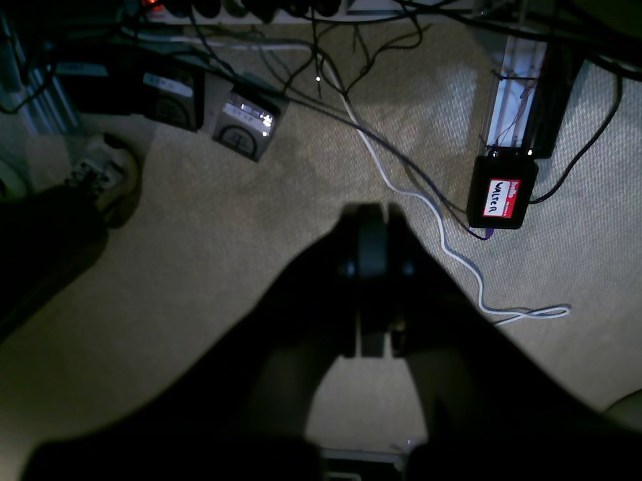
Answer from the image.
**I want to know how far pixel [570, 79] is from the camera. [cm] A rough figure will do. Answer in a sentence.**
I'd say 49 centimeters.

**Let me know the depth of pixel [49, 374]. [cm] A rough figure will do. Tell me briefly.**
About 146 centimeters from the camera.

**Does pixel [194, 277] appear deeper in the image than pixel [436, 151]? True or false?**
True

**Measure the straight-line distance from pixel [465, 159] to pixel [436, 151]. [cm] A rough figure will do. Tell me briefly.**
6 centimeters or so.

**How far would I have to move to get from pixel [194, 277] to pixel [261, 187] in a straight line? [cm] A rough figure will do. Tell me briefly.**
Approximately 36 centimeters.

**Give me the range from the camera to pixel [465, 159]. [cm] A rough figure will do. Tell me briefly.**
Maybe 67 centimeters.

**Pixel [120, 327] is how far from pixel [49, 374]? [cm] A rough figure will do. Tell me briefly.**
Around 51 centimeters, point to point.

